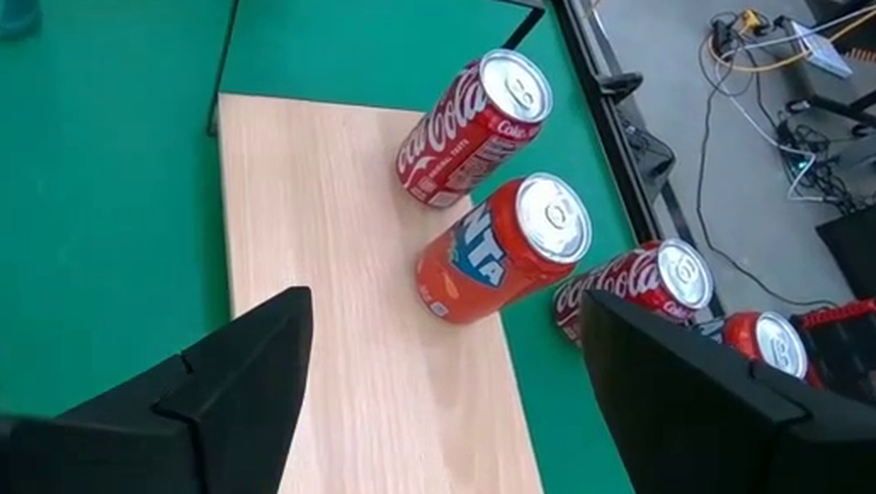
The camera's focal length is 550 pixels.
**Determine the axial distance between the fingertips and the orange soda can near (511, 249). Use a full sentence.**
The forward distance from the fingertips along the tool axis to the orange soda can near (511, 249) is 19.0cm.

**How far must the fingertips go to be at the bare light-wood board near (412, 452)? Use a full sentence.**
The gap between the jaw tips and the bare light-wood board near (412, 452) is about 27.8cm.

**does the gripper need to shift right to line up with the orange soda can near (511, 249)
True or false?**
True.

